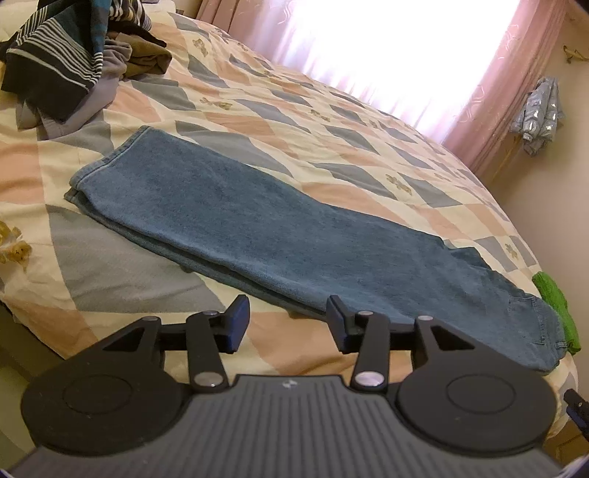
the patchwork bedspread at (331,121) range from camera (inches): 31.3
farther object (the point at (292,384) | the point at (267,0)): point at (267,0)
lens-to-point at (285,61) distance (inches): 65.3
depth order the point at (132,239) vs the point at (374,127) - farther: point at (374,127)
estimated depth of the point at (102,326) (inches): 6.8
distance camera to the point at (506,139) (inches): 63.1
